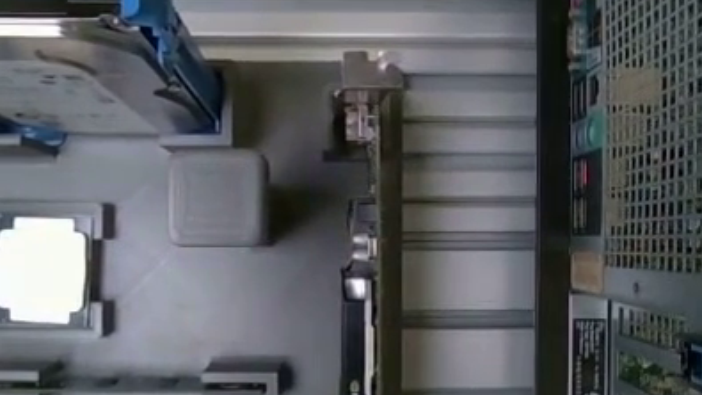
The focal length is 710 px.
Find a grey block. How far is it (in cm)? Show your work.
Pixel: (217, 187)
Opposite edges: (169, 198), (265, 198)
Apparent size = 265 - 169 = 96 px
True size ≈ 2.8 cm
Depth = focal length × true size / apparent size = 710 × 2.8 / 96 = 20.7 cm
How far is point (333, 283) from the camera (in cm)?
34.4
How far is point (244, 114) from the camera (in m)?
0.343
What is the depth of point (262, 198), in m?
0.207
